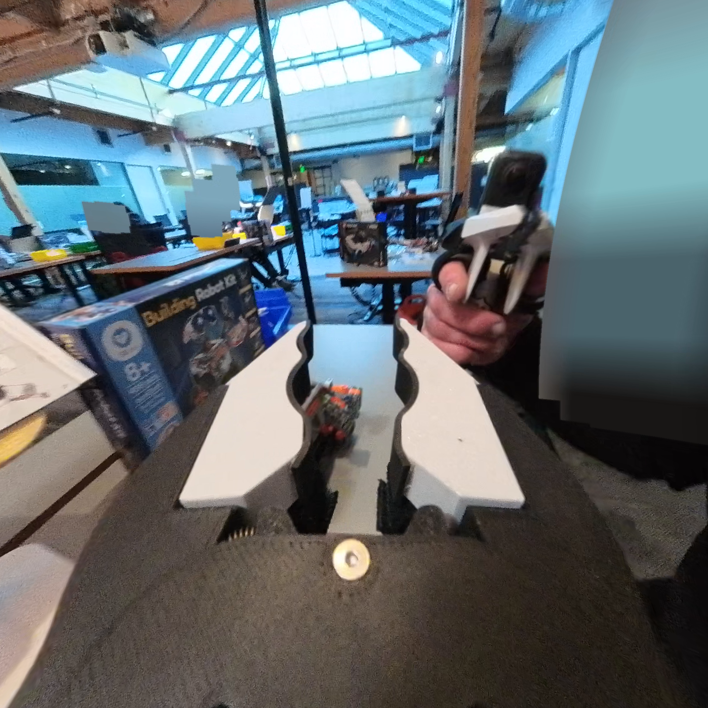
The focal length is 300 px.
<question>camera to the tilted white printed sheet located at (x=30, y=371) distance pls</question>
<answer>27.5 centimeters</answer>
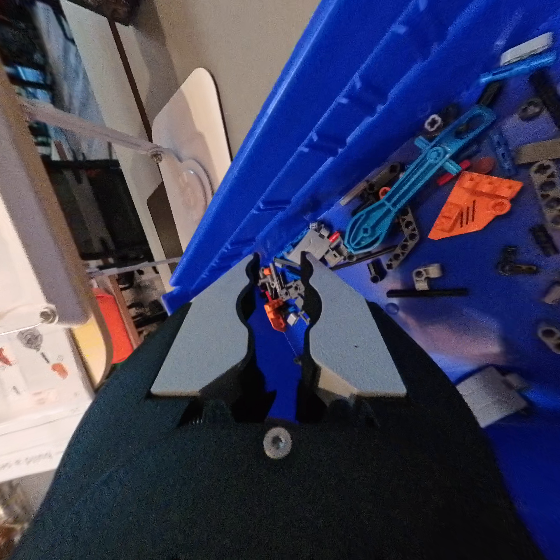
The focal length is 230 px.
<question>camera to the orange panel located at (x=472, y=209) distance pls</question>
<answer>12.3 centimeters</answer>
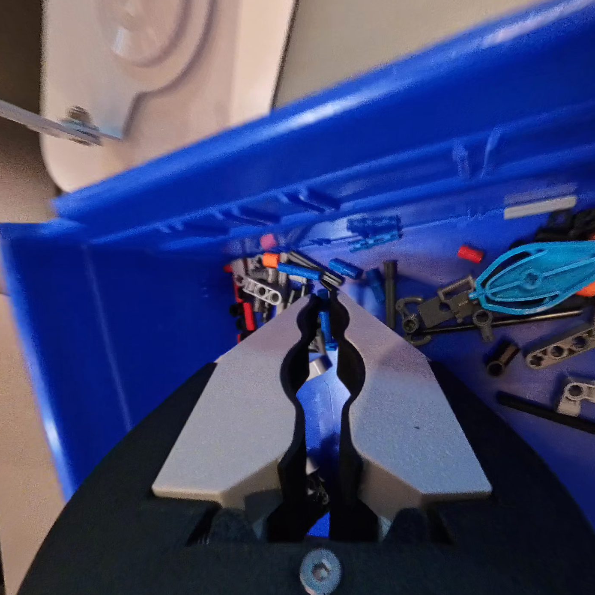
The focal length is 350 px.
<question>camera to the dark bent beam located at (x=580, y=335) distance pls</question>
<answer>12.3 centimeters</answer>
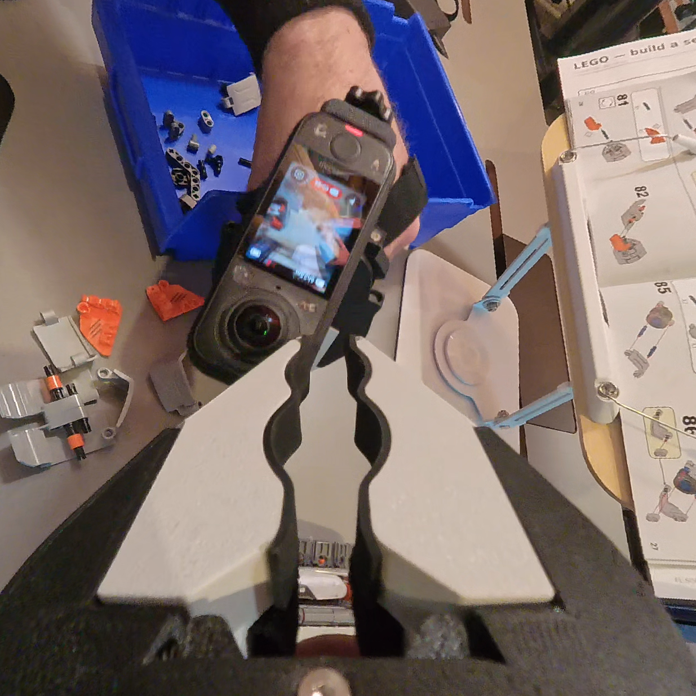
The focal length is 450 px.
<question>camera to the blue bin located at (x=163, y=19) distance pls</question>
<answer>38.4 centimeters</answer>
